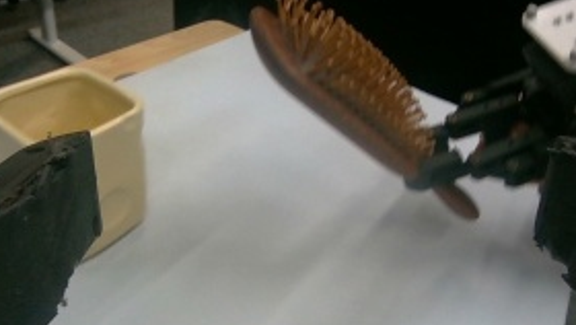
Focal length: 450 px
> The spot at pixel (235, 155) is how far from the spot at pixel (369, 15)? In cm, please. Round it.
92 centimeters
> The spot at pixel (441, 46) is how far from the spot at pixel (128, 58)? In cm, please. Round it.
83 centimeters
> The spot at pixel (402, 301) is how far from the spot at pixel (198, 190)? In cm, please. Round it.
19 centimeters
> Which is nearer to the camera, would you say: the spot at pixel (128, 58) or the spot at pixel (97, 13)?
the spot at pixel (128, 58)
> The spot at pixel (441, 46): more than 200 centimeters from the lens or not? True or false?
false
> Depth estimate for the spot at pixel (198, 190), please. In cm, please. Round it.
40 centimeters
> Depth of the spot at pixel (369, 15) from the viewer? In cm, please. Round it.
123 centimeters
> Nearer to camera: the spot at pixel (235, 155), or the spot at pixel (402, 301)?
the spot at pixel (402, 301)
